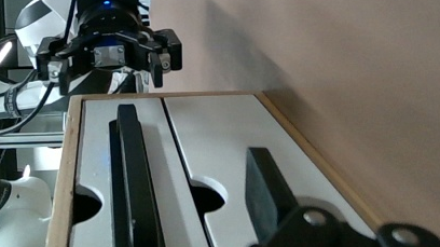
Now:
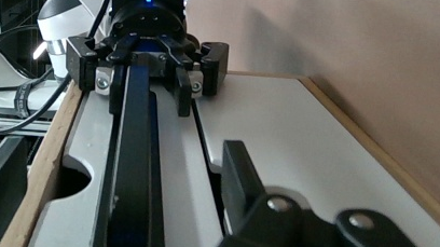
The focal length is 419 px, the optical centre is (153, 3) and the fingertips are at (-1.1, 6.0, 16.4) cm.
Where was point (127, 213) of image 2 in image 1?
[143, 231]
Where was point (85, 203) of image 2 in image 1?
[102, 223]
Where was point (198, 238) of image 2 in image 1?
[189, 242]
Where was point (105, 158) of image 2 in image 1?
[110, 183]
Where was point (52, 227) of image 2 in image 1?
[81, 244]
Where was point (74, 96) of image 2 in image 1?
[74, 130]
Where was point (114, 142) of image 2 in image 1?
[120, 172]
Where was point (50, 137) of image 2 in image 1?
[62, 170]
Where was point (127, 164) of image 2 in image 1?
[136, 190]
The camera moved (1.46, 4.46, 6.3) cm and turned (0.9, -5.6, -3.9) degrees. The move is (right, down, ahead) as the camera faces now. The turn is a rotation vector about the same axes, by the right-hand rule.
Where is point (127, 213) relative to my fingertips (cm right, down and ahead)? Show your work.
In image 1: (143, 231)
Lens distortion: small
Without the rotation = (143, 231) rotated by (-0.9, 5.6, 3.9) degrees = (168, 240)
Disparity in x = 168 - 127 = 41 px
Pixels from centre = 168 - 153 = 15 px
Depth = (focal length × move right - pixels from centre × move ahead) / disparity = (419 × 1.46 - 15 × 6.3) / 41 = (611.74 - 94.5) / 41 = 517.24 / 41 = 12.6 cm
Right of the camera = (x - centre x) × depth / focal length = (127 - 153) × 12.6 / 419 = -0.8 cm
Down from the camera = (y - centre y) × depth / focal length = (213 - 3) × 12.6 / 419 = 6.3 cm
Offset = (right, down, depth) - fingertips = (-0.8, 6.3, 12.6) - (-1.1, 6.0, 16.4) = (0.3, 0.3, -3.8) cm
Is that point where the fingertips would close? maybe
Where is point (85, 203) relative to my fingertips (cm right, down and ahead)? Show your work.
In image 1: (102, 223)
Lens distortion: small
Without the rotation = (102, 223) rotated by (-0.9, 5.6, 3.9) degrees = (128, 227)
Disparity in x = 128 - 85 = 43 px
Pixels from centre = 128 - 153 = -25 px
Depth = (focal length × move right - pixels from centre × move ahead) / disparity = (419 × 1.46 - (-25) × 6.3) / 43 = (611.74 - (-157.5)) / 43 = 769.24 / 43 = 17.9 cm
Right of the camera = (x - centre x) × depth / focal length = (85 - 153) × 17.9 / 419 = -2.9 cm
Down from the camera = (y - centre y) × depth / focal length = (203 - 3) × 17.9 / 419 = 8.5 cm
Offset = (right, down, depth) - fingertips = (-2.9, 8.5, 17.9) - (-1.1, 6.0, 16.4) = (-1.8, 2.5, 1.5) cm
Is that point where the fingertips would close? no
